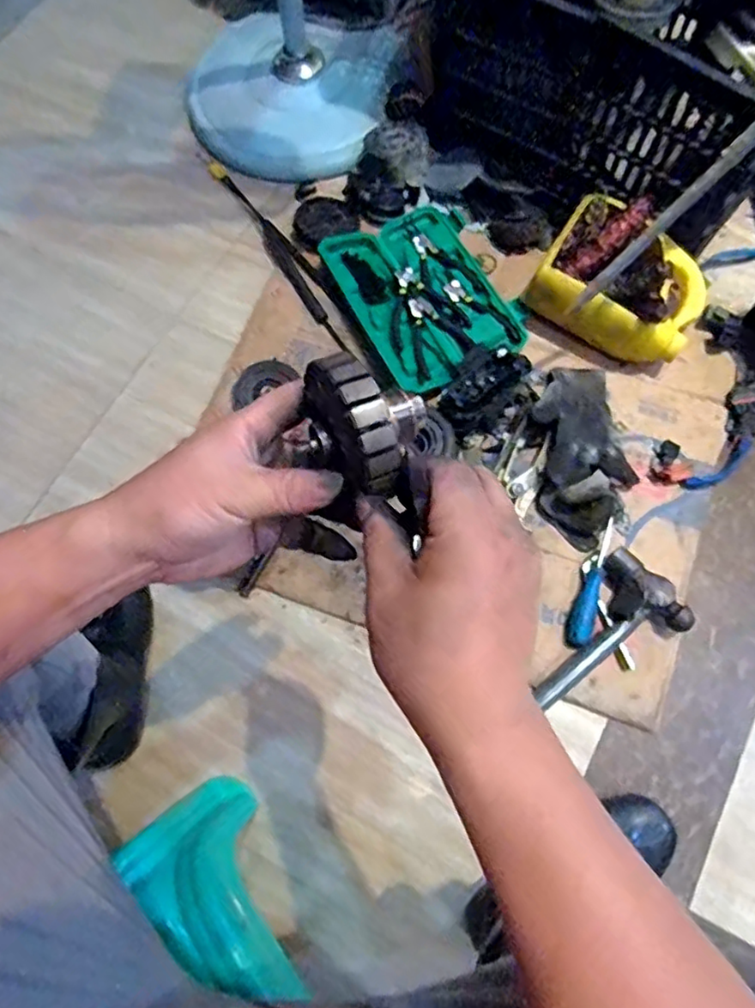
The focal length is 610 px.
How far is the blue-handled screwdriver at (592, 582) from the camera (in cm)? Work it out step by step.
Opposite edges: (608, 519), (576, 649)
Real size parallel to the image plane ≈ 16.4 cm
Apparent size = sqrt((608 - 576)^2 + (649 - 519)^2) = 134 px
Distance = focal length * real size / apparent size = 610 * 16.4 / 134 = 74.7 cm
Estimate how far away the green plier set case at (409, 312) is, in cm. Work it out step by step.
Opposite edges: (350, 233), (437, 391)
Real size parallel to the image plane ≈ 26.6 cm
Apparent size = sqrt((437 - 350)^2 + (391 - 233)^2) = 180 px
Distance = focal length * real size / apparent size = 610 * 26.6 / 180 = 90.1 cm
